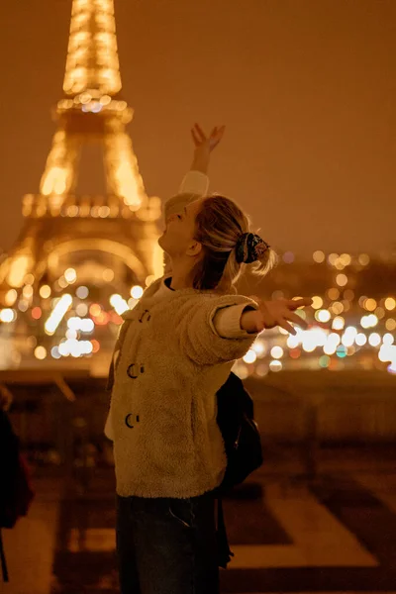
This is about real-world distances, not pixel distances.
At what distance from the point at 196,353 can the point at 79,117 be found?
3363 cm

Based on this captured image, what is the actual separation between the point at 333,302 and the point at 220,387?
2669 inches

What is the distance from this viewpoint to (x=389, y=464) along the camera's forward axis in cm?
712

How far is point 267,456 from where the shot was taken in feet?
23.5

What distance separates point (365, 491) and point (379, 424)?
1482 millimetres

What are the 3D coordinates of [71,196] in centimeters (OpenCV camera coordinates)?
(-477, -380, 3588)

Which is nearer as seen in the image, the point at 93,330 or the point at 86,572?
the point at 86,572

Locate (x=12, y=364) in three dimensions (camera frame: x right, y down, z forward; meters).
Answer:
(-5.61, 2.05, 28.70)

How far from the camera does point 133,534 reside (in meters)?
2.39

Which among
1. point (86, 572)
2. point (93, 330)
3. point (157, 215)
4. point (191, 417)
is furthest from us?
point (93, 330)

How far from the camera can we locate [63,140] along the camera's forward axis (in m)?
35.2

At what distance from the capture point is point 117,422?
2457 mm

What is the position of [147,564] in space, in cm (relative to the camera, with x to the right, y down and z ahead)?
(-13, 66, 234)

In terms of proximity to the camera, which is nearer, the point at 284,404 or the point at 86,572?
the point at 86,572

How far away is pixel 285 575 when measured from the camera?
14.6ft

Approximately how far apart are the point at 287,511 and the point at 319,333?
39.9 meters

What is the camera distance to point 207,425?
2.46 m

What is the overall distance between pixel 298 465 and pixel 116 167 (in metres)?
27.7

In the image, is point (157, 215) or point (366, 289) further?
point (366, 289)

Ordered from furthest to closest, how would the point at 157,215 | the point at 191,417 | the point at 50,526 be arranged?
the point at 157,215
the point at 50,526
the point at 191,417

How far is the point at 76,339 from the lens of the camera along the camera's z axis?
4119 centimetres

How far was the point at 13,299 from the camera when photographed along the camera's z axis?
3866cm

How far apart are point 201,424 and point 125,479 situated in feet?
0.78
